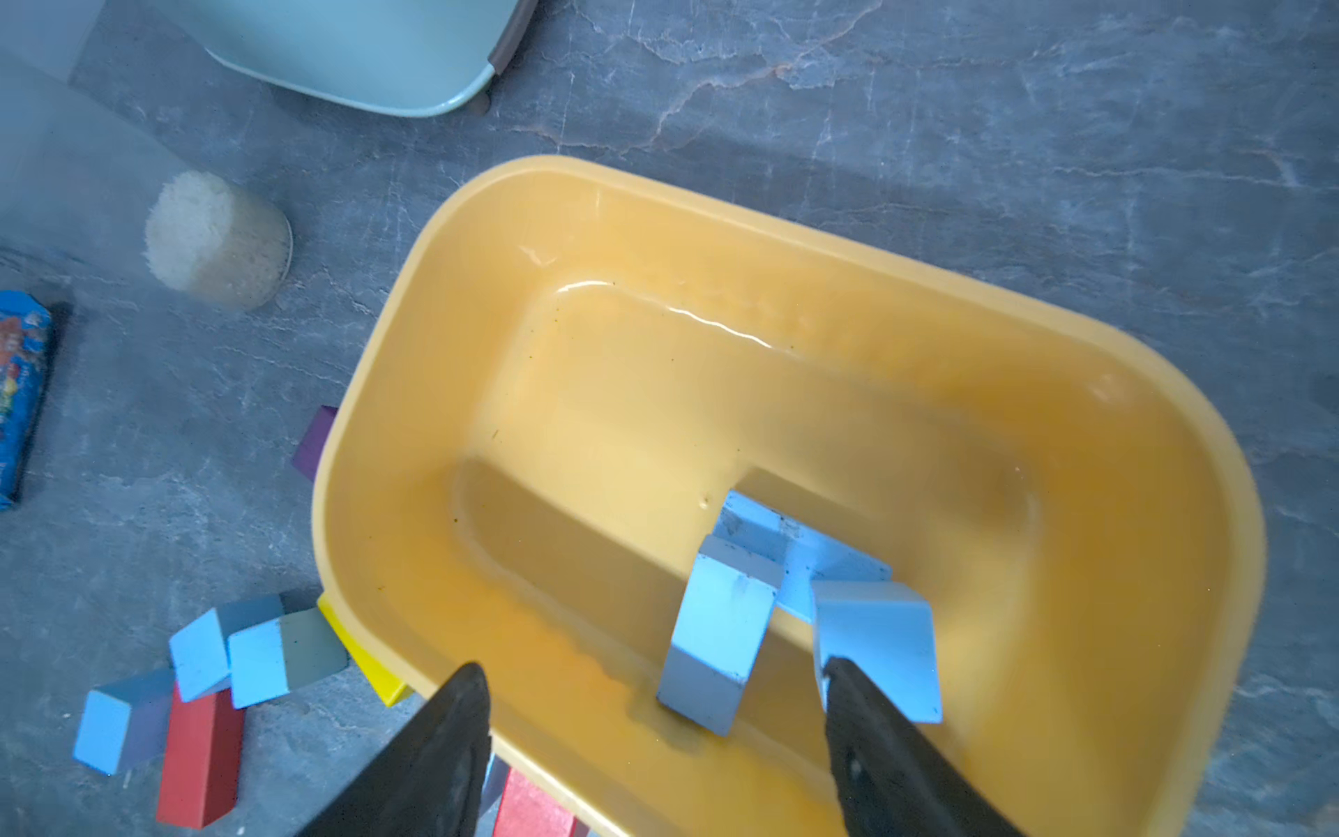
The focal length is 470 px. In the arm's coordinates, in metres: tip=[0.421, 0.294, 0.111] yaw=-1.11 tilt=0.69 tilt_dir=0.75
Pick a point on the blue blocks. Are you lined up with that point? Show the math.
Blue blocks: pixel (713, 637)
Spot straight below the gripper: (702, 615)
Offset right in the picture ≈ 0.003 m
Offset up in the picture ≈ -0.007 m
Picture right, in the arm's axes = (cos(yaw), sin(yaw)) = (cos(-1.11), sin(-1.11)) = (0.445, -0.896)
Picture up, in the arm's axes = (-sin(yaw), cos(yaw)) = (0.896, 0.445)
Move = offset right · picture right + offset up · picture up = 0.003 · (0.445, -0.896) + (-0.007) · (0.896, 0.445) = (-0.005, -0.006) m
Goal = tip + move = (0.421, 0.294) + (-0.005, -0.006) = (0.416, 0.288) m
Distance to move = √((-0.005)² + (-0.006)²) = 0.008 m
Lined up (within 0.02 m)? 0.008 < 0.02, so yes
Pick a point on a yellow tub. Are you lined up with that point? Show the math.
Yellow tub: pixel (580, 189)
Spot straight below the gripper: (702, 615)
Offset right in the picture ≈ -0.035 m
Offset up in the picture ≈ 0.132 m
Picture right, in the arm's axes = (cos(yaw), sin(yaw)) = (cos(-1.11), sin(-1.11)) = (0.445, -0.896)
Picture up, in the arm's axes = (-sin(yaw), cos(yaw)) = (0.896, 0.445)
Move = offset right · picture right + offset up · picture up = -0.035 · (0.445, -0.896) + 0.132 · (0.896, 0.445) = (0.103, 0.090) m
Goal = tip + move = (0.421, 0.294) + (0.103, 0.090) = (0.524, 0.384) m
Distance to move = √(0.103² + 0.090²) = 0.137 m
Lined up (within 0.02 m)? 0.137 ≥ 0.02, so no
